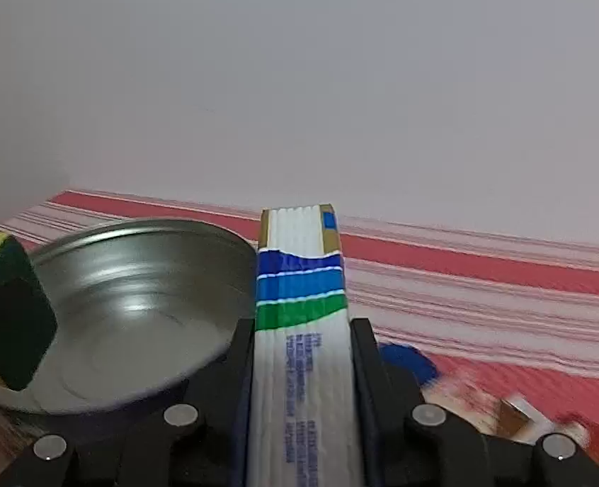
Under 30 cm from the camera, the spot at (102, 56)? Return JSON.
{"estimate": false}
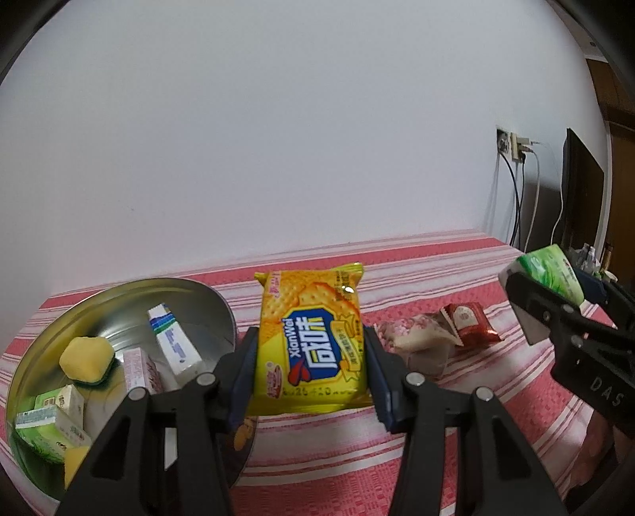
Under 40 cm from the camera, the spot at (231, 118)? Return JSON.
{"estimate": true}
